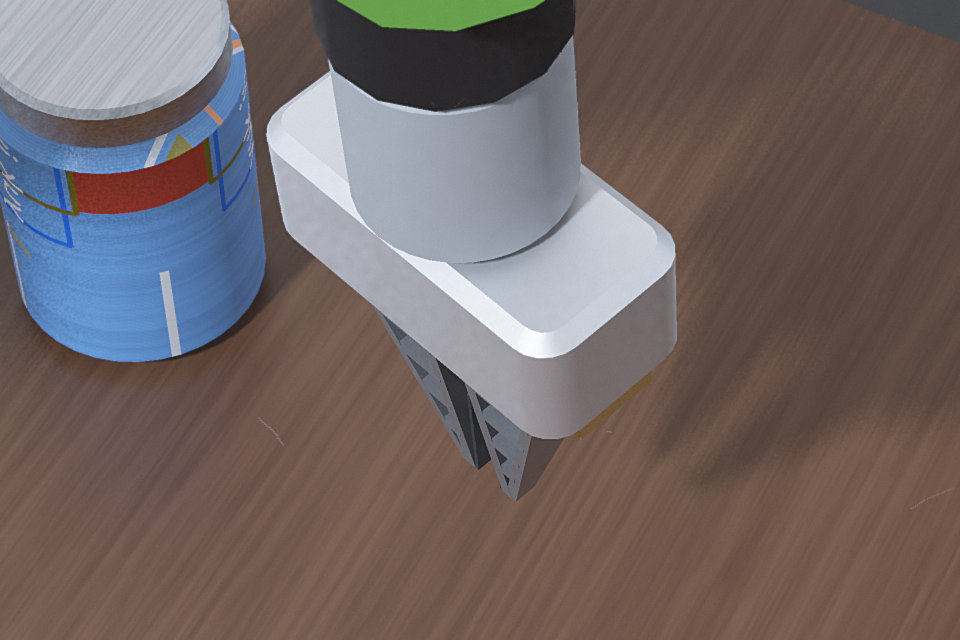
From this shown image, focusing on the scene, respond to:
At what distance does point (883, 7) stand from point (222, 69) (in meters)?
1.113

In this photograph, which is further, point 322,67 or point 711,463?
point 322,67

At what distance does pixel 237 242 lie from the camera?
0.829 meters

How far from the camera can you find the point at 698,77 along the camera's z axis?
3.007 feet

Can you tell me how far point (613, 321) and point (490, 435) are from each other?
0.285 feet

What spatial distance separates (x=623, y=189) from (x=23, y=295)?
0.598 ft

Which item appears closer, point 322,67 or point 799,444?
point 799,444

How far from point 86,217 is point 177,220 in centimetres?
2.5

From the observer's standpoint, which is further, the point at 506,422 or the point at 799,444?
the point at 799,444

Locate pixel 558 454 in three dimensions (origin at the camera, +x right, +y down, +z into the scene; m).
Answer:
(0.022, 0.038, 0.829)

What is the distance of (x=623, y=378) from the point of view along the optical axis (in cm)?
63.5

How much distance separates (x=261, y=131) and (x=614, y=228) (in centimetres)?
30.0

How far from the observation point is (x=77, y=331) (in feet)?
2.747

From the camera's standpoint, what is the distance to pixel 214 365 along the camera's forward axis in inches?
33.45

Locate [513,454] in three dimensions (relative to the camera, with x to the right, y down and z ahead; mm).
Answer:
(8, 32, 692)

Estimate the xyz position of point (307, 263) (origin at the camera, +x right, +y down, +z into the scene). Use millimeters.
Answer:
(-51, -17, 872)

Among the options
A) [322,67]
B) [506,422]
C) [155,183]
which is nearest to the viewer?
[506,422]

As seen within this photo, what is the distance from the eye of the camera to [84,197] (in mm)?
786

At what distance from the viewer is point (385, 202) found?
23.94 inches

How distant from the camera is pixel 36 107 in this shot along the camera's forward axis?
76.7 centimetres

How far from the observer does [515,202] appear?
604mm

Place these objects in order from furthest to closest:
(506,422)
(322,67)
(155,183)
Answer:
(322,67) → (155,183) → (506,422)

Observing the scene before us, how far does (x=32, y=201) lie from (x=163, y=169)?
4.1 centimetres
